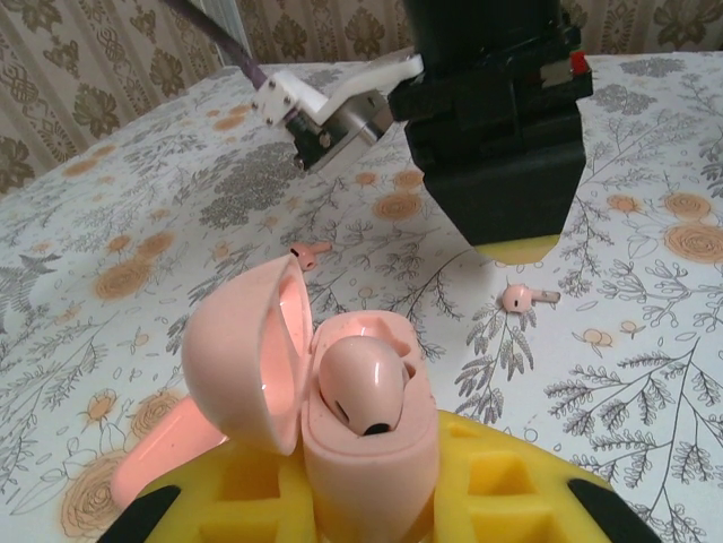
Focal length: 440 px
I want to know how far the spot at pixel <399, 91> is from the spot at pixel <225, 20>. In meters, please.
0.742 meters.
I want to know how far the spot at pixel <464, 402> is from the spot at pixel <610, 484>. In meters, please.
0.068 meters.
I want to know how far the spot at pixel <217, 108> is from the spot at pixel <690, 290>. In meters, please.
0.573 meters.
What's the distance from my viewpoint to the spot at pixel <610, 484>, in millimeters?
178 millimeters.
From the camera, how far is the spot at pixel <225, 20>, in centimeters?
74.8 centimeters.
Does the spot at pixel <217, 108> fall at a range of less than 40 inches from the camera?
Yes.
